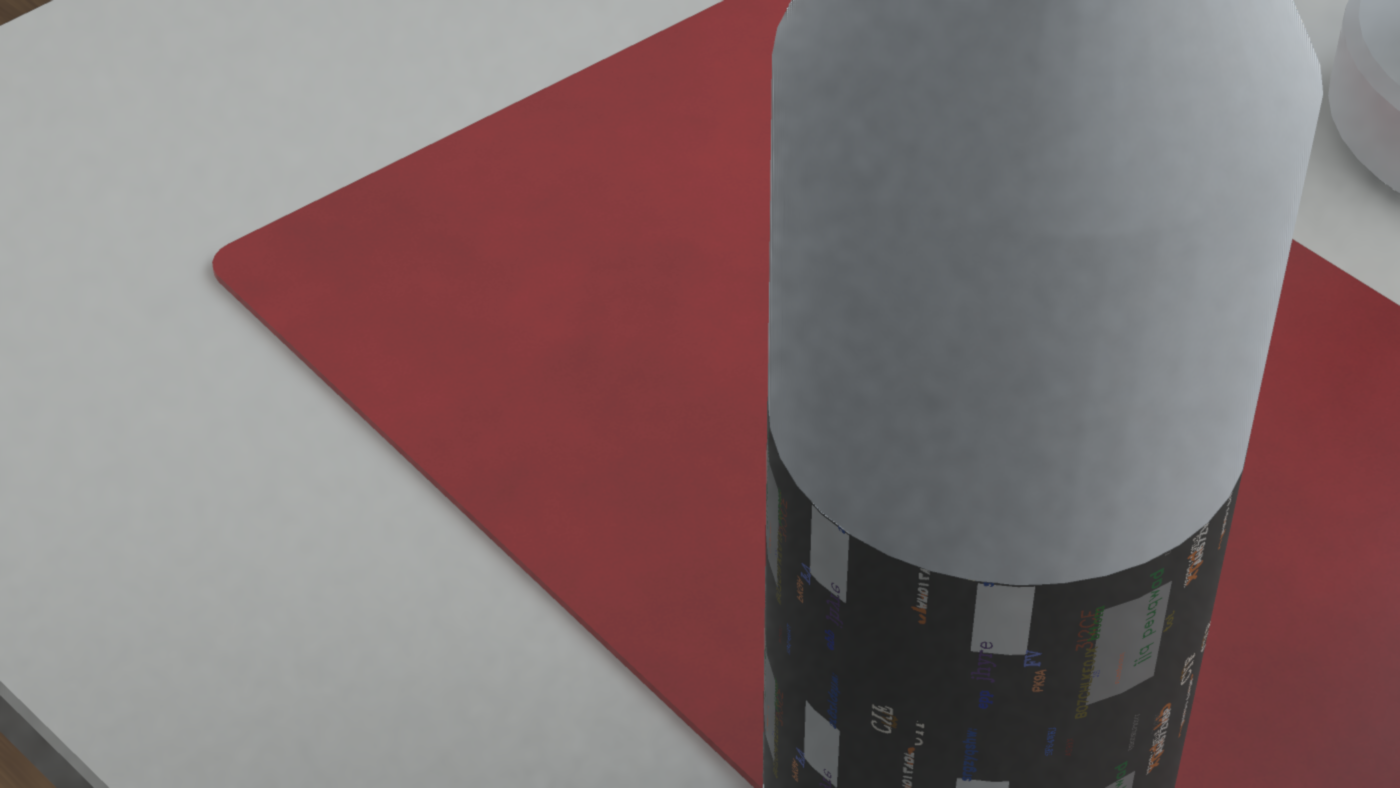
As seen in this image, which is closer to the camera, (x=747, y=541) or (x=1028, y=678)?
(x=1028, y=678)

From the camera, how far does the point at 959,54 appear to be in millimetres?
341

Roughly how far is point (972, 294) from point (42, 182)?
0.46 m

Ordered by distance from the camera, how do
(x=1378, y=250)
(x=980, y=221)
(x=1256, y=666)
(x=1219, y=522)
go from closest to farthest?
1. (x=980, y=221)
2. (x=1219, y=522)
3. (x=1256, y=666)
4. (x=1378, y=250)

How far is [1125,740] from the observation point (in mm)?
438

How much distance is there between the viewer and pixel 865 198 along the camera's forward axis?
1.164 feet

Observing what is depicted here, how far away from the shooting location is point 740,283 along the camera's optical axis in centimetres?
69.0

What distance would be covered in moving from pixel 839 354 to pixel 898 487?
1.03 inches

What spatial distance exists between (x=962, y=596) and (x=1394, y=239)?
35.6cm

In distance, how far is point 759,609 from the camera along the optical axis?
0.60 m

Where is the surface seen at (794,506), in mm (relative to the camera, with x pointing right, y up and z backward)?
(17, -20, -420)

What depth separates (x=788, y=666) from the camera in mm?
452

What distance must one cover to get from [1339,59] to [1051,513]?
399 mm

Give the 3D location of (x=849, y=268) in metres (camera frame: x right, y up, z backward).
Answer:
(0.024, 0.020, -0.367)

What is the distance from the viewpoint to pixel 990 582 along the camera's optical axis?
398 millimetres

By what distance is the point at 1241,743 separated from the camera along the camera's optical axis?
0.57 metres

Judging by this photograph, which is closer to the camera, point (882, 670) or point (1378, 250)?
point (882, 670)

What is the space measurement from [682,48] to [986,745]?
396 mm

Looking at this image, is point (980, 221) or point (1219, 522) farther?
point (1219, 522)

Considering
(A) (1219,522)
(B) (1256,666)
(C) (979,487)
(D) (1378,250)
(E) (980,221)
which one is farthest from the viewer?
(D) (1378,250)

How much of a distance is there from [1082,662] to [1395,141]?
13.77 inches

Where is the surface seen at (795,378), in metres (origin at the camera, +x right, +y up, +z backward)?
(0.016, 0.003, -0.399)

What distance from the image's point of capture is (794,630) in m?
0.44
